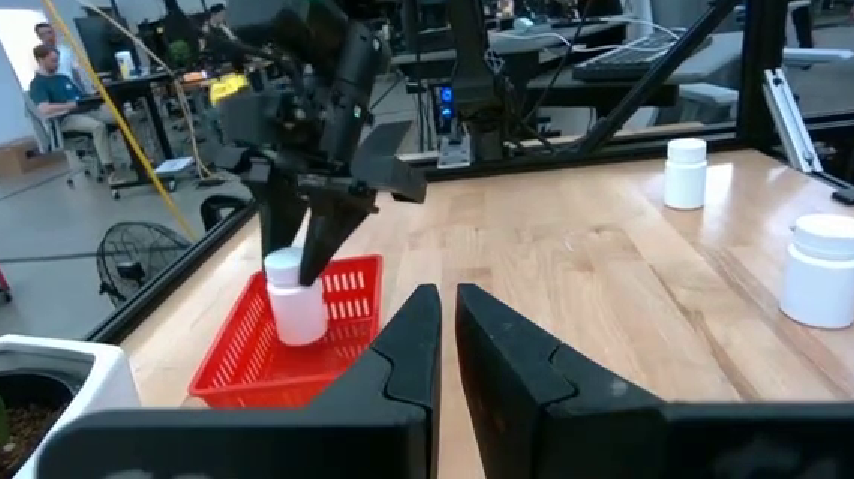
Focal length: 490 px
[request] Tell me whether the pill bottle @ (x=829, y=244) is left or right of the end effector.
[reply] Right
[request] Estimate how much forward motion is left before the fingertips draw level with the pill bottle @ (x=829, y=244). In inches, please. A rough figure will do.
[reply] 7 in
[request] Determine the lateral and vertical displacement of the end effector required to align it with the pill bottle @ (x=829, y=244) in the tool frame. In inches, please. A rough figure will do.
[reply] Right by 10 in; down by 3 in
